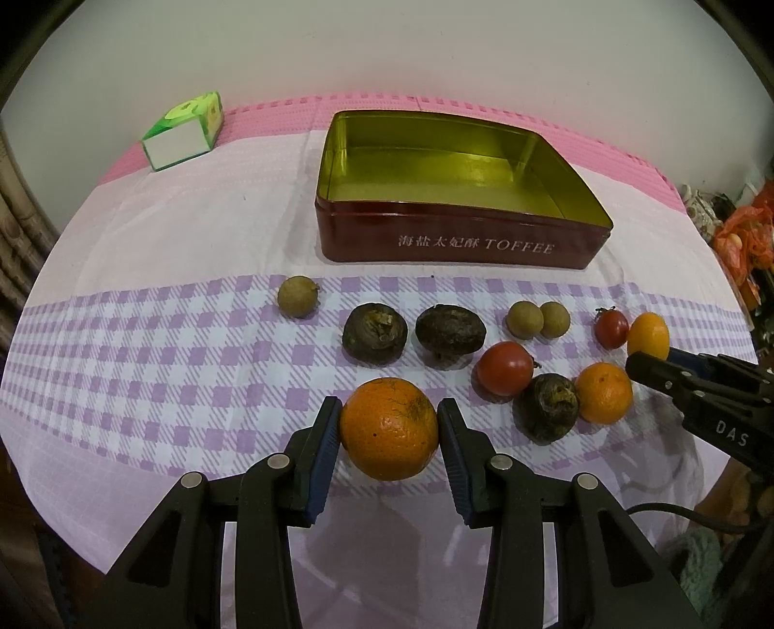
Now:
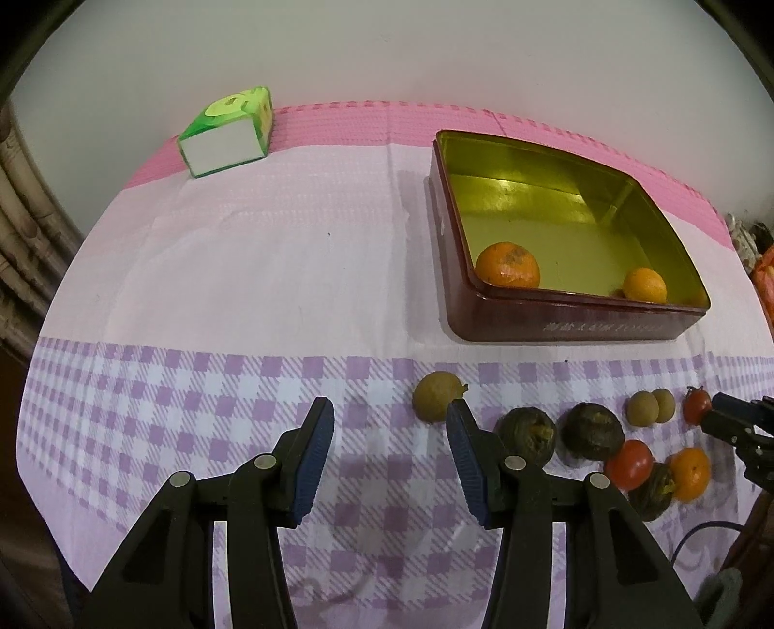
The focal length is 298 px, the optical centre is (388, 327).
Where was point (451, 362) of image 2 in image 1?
[318, 277]
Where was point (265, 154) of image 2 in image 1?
[211, 148]
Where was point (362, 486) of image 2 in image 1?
[235, 371]
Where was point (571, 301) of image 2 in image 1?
[410, 210]
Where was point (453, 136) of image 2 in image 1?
[351, 115]
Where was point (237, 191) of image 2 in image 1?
[184, 177]
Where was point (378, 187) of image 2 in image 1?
[290, 162]
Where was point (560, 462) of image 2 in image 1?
[421, 361]
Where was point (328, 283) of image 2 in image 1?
[236, 231]
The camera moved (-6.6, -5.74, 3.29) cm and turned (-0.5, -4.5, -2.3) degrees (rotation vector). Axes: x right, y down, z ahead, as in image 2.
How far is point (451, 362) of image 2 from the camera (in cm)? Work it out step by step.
In image 1: (318, 277)
Lens distortion: small
With the camera's turn undone = (318, 277) rotated by (0.5, 4.5, 2.3) degrees = (344, 273)
Disparity in x = 344 - 451 = -107 px
Pixels from centre = 344 - 388 = -44 px
Depth = (focal length * move right - pixels from centre * move ahead) / disparity = (298 * (-6.6) - (-44) * 3.29) / (-107) = (-1966.8 - (-144.76)) / (-107) = -1822.04 / (-107) = 17.0 cm
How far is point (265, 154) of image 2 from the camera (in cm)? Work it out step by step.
In image 1: (211, 148)
Lens distortion: too large to triangulate
Depth ~ 27.4 cm
